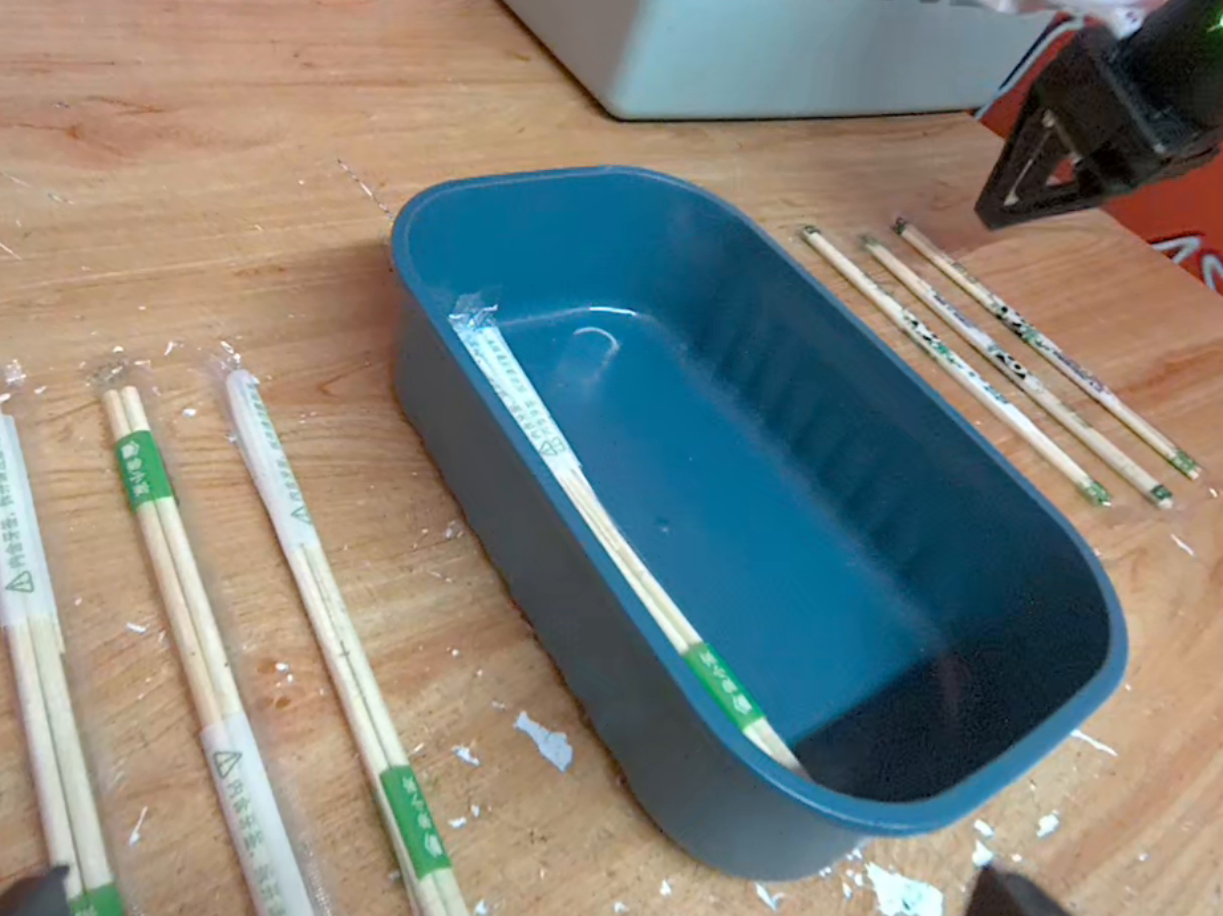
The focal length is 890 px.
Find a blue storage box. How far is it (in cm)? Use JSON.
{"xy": [906, 604], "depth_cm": 32.0}
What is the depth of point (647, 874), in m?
0.24
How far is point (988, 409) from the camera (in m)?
0.43
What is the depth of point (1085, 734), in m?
0.31
